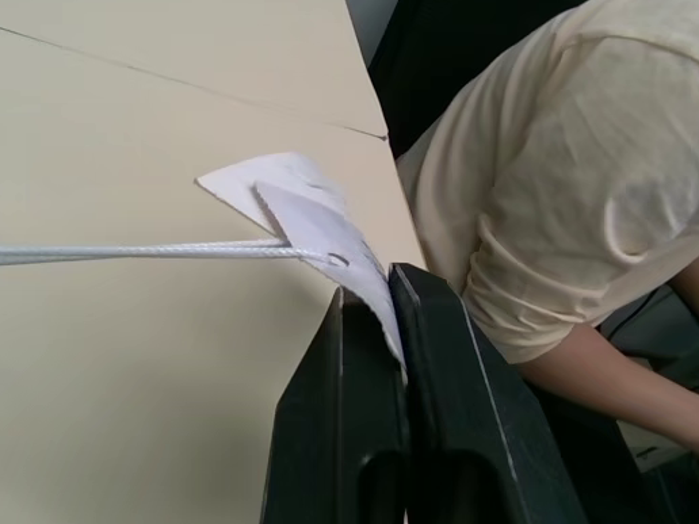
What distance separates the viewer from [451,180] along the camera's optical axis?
54.6 cm

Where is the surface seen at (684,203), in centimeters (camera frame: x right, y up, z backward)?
(24.7, 4.3, -39.4)

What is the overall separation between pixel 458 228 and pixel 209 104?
0.317 meters

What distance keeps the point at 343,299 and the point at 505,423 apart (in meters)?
0.027

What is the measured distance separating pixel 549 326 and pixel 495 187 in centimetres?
13.2

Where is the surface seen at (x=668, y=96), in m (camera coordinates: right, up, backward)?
(0.227, 0.117, -0.376)

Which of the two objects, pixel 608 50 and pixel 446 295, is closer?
pixel 446 295

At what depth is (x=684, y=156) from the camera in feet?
1.241

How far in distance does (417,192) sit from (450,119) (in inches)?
3.34

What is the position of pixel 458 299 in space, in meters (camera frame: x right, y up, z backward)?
(0.016, -0.005, -0.077)

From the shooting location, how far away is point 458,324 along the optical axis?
7.3 cm

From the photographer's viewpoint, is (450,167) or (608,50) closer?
(608,50)

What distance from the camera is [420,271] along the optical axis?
0.085m

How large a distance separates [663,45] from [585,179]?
0.353ft

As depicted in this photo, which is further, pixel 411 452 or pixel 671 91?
pixel 671 91

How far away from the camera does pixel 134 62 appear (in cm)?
28.5

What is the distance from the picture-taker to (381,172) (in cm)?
32.2

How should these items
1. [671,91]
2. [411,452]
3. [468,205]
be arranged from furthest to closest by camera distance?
[468,205]
[671,91]
[411,452]

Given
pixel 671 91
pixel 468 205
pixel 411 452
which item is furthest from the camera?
pixel 468 205

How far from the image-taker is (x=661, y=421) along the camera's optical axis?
0.524m

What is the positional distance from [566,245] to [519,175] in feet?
0.230

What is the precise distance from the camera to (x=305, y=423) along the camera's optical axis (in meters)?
0.061

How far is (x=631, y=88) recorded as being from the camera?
1.277 feet
